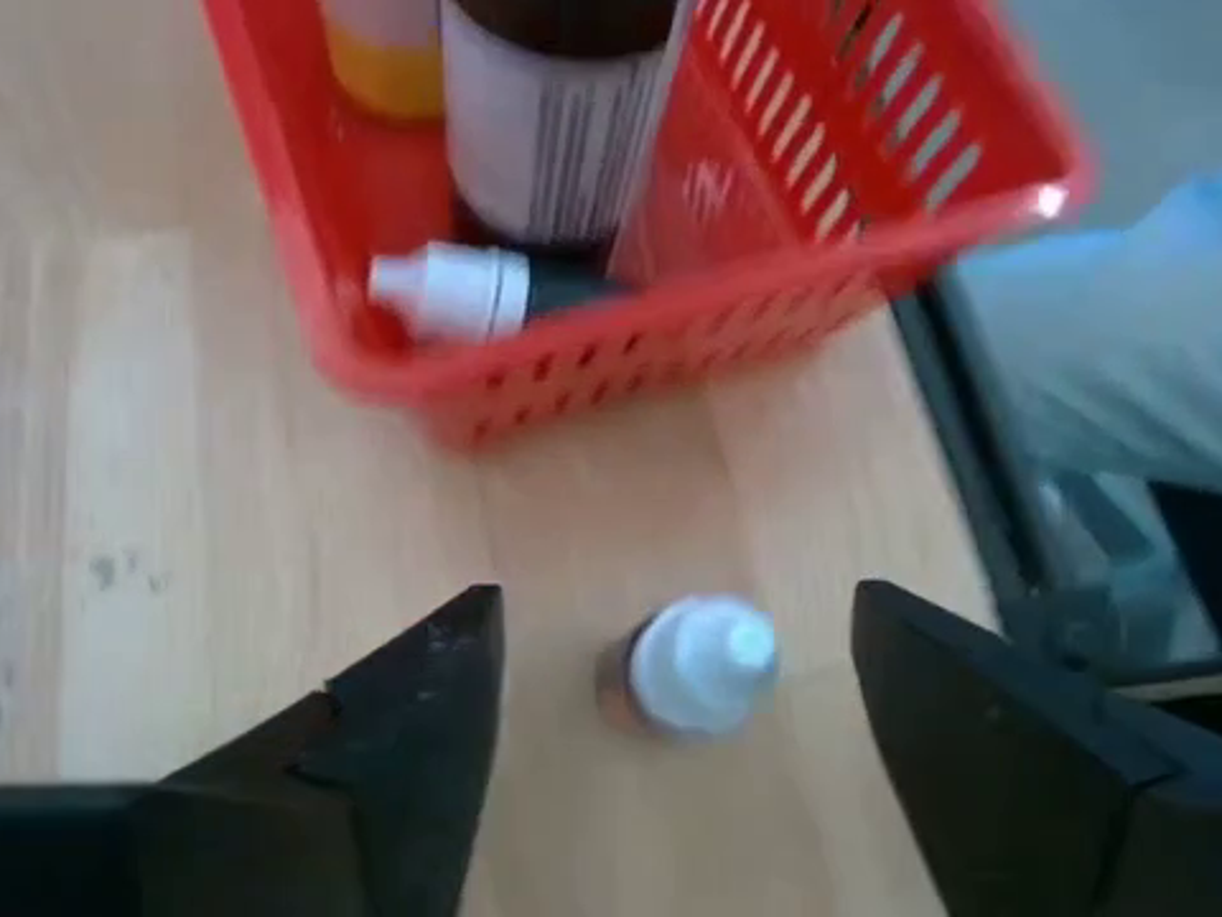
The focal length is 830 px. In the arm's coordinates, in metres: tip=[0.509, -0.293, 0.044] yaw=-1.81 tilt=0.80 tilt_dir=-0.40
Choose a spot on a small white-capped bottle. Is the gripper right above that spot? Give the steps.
Small white-capped bottle: pixel (693, 668)
Going straight down, the gripper lands at: (673, 610)
Gap right in the picture: about 0.001 m
Gap up in the picture: about -0.008 m
Picture right, in the arm's axes = (cos(yaw), sin(yaw)) = (cos(-1.81), sin(-1.81)) = (-0.237, -0.972)
Picture up, in the arm's axes = (-sin(yaw), cos(yaw)) = (0.972, -0.237)
Move = gap right * picture right + gap up * picture up = 0.001 * (-0.237, -0.972) + (-0.008) * (0.972, -0.237) = (-0.008, 0.001) m
New position = tip + move = (0.509, -0.293) + (-0.008, 0.001) = (0.501, -0.292) m
Length of the move = sqrt((-0.008)^2 + 0.001^2) = 0.008 m
Lined up (within 0.02 m)? 0.008 < 0.02, so yes
